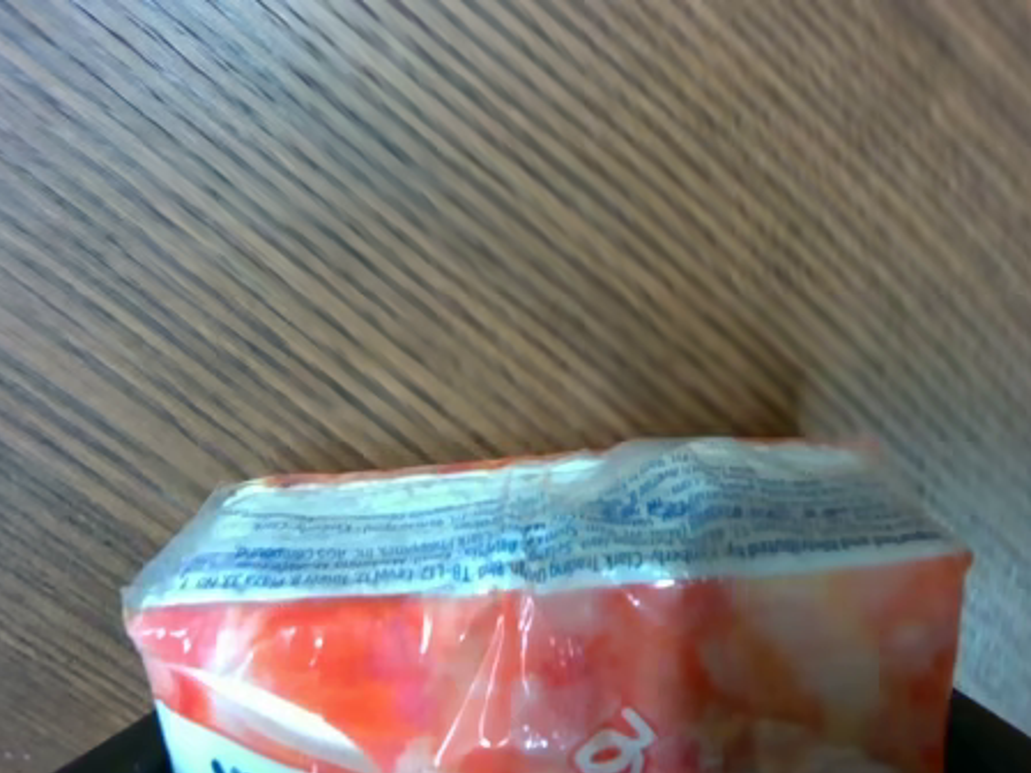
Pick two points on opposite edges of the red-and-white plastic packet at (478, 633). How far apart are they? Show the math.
Physical size ≈ 7.0 cm
Endpoints: (130, 633), (956, 633)
Size in the image = 956 − 130 = 826 px
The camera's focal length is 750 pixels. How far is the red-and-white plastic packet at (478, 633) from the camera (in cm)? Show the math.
Distance from the camera = focal length × physical size ÷ size in the image = 750 × 7.0 ÷ 826 = 6.4 cm
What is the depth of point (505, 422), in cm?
9.0
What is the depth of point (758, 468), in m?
0.079
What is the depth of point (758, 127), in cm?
8.2
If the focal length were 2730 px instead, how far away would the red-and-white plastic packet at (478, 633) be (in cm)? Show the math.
Distance from the camera = focal length × physical size ÷ size in the image = 2730 × 7.0 ÷ 826 = 23.1 cm
